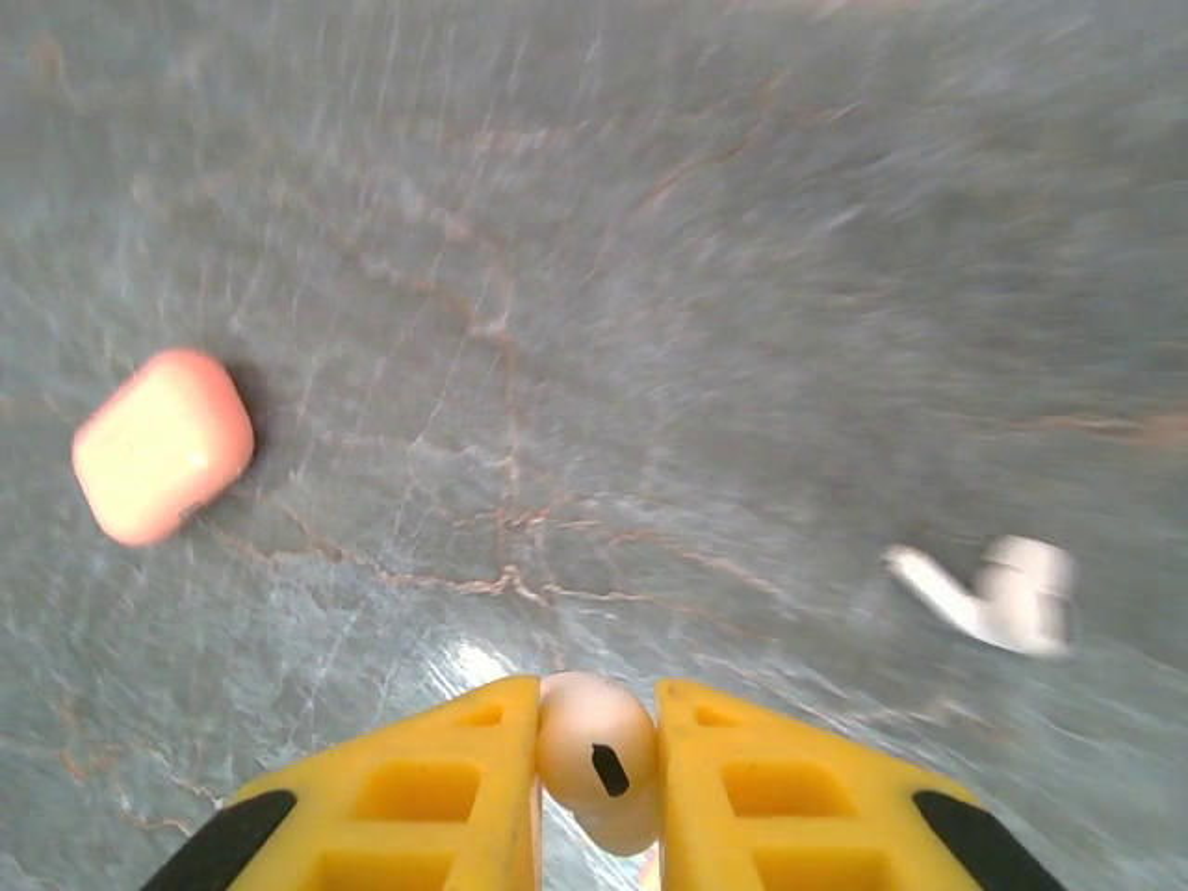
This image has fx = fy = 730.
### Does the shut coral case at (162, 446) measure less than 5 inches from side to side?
Yep.

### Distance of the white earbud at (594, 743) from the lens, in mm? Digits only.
82

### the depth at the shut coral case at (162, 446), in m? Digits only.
0.211

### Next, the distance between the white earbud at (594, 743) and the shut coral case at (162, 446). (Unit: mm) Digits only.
184

